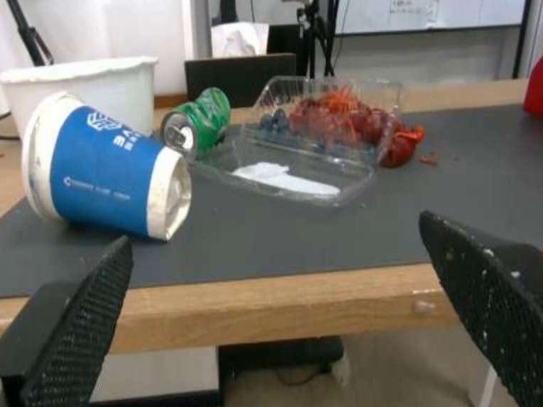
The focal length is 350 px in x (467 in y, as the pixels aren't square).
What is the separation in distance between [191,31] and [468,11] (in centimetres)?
261.0

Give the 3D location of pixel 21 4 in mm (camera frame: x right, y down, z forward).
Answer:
(-547, -327, 709)

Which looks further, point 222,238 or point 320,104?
point 320,104

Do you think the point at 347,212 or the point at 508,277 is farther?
the point at 347,212

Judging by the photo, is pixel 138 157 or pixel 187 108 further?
pixel 187 108

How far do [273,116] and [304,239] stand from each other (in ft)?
0.798

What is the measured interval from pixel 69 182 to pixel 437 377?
4.210 feet

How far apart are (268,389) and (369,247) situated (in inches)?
39.69

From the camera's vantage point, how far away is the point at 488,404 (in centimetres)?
113.4

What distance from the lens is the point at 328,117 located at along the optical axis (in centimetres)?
46.8

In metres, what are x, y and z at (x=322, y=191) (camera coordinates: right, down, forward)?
(0.051, -0.009, 0.356)

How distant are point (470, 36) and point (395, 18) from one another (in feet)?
2.560

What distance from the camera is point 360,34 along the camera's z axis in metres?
2.582

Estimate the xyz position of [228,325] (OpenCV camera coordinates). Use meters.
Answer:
(-0.028, 0.058, 0.219)

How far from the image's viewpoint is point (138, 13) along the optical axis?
2.388ft

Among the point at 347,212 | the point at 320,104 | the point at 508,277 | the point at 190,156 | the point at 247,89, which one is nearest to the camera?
the point at 508,277

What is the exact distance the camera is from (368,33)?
2579 millimetres

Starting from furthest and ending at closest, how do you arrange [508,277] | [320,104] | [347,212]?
1. [320,104]
2. [347,212]
3. [508,277]

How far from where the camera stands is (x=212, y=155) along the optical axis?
43.0 centimetres

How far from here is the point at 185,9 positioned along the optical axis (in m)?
0.741

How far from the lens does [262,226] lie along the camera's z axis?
0.299 metres

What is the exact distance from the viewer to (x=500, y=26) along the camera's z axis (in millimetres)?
2738

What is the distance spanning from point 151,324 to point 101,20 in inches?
27.83
